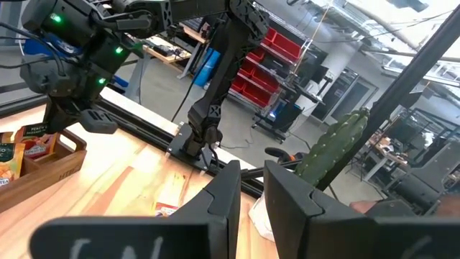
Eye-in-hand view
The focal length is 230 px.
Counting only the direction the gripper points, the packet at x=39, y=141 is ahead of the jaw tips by 0.265m.
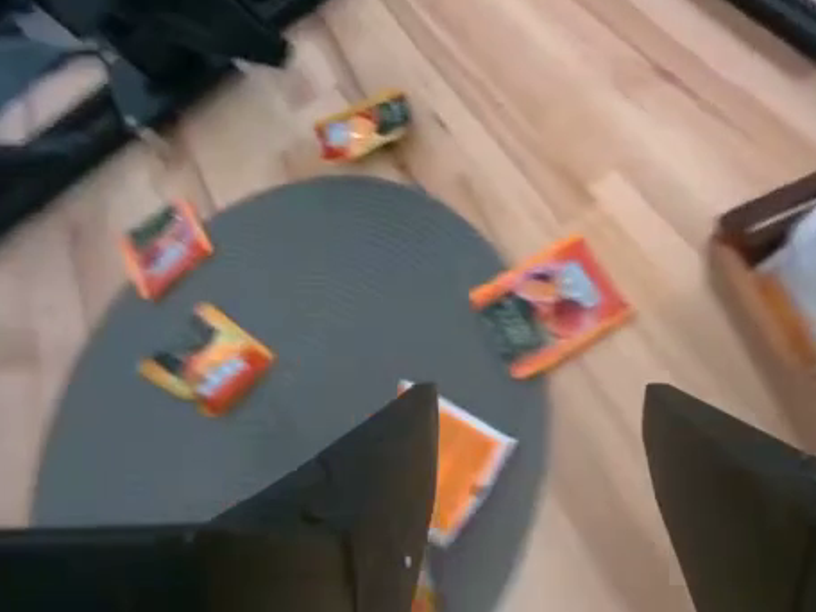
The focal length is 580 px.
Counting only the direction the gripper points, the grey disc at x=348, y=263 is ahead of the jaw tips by 0.288m.
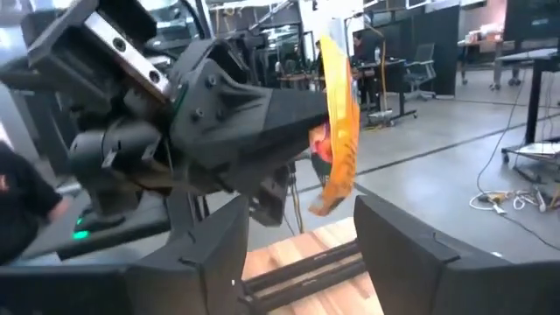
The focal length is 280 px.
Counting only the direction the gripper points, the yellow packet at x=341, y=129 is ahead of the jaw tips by 0.026m.
